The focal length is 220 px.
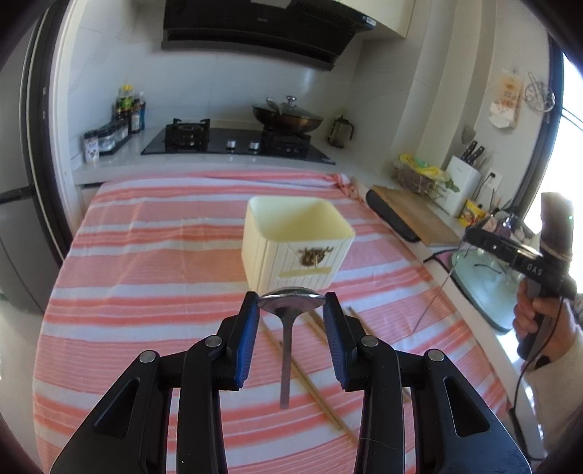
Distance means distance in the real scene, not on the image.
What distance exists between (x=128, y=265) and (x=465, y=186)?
3.810 ft

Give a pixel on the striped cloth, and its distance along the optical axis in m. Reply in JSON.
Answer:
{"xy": [145, 255], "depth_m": 0.373}

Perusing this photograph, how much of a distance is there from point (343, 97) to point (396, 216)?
949 millimetres

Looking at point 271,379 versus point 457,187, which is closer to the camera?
point 271,379

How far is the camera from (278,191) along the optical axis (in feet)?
2.25

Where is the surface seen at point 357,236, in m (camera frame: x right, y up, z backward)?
(0.184, 0.012, -0.589)

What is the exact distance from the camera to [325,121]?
122.5 cm

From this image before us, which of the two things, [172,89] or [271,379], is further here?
[172,89]

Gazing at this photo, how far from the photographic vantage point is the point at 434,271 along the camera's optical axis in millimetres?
500

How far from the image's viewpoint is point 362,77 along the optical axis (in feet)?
3.25

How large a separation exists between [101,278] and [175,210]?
0.838 ft

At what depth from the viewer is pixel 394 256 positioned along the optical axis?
0.55m

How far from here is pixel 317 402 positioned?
24.9 cm

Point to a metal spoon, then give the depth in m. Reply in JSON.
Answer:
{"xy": [290, 299], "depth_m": 0.116}

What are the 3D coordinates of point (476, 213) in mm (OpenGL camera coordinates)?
(819, 121, -733)

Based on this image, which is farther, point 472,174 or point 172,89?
point 172,89

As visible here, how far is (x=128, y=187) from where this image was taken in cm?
52.5

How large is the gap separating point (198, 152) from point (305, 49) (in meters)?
0.77

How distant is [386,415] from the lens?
0.04 m
